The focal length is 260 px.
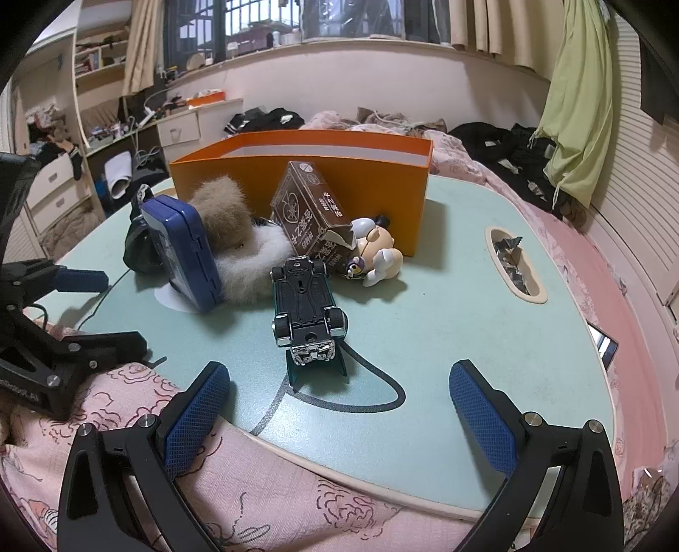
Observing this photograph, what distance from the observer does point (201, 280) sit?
0.479 ft

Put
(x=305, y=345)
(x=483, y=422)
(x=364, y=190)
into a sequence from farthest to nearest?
1. (x=364, y=190)
2. (x=305, y=345)
3. (x=483, y=422)

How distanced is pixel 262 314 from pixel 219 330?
1.22 inches

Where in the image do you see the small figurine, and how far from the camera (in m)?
[378,251], 0.164 m

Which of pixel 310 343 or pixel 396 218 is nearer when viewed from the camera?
pixel 310 343

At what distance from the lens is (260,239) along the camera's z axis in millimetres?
167

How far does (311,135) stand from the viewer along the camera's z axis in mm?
266

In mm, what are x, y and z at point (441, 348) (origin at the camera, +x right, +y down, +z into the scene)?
(63, 33, 144)

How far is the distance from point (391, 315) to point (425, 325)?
0.023m

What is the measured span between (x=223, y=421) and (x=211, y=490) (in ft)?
0.120

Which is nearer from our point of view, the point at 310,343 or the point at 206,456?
the point at 206,456

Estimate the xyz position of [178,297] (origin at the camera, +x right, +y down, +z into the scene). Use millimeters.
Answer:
(-121, 4, 178)

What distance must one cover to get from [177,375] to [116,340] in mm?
45

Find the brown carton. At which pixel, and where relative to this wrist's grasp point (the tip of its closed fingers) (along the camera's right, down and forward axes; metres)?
(310, 212), offset (-0.016, -0.083, 0.019)

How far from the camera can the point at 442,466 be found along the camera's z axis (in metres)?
0.094

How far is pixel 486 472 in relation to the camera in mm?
86

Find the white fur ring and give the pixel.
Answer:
[255,263]

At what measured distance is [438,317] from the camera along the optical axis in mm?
161

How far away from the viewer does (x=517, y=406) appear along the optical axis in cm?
11.0

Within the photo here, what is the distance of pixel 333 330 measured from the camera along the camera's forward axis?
0.116m

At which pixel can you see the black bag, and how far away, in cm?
(138, 251), 17.1 cm

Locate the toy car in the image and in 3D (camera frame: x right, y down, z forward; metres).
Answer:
[306, 306], at (-0.014, 0.007, 0.130)
